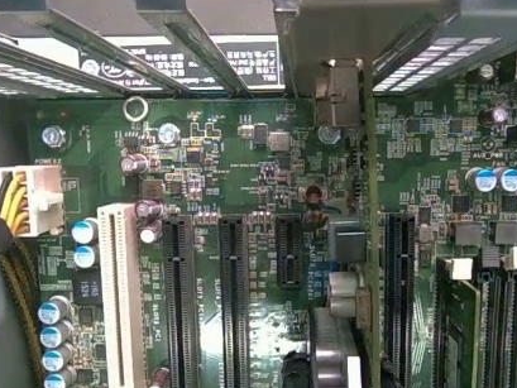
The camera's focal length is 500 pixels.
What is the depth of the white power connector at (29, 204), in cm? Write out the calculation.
True size ≈ 2.3 cm
Edge pixels: (27, 166), (32, 237)
Size in the image = √((32 − 27)² + (237 − 166)²) = 71 px
Depth = focal length × true size ÷ size in the image = 500 × 2.3 ÷ 71 = 16.2 cm
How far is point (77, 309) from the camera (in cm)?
18.7
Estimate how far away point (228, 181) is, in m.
0.183
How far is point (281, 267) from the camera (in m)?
0.183
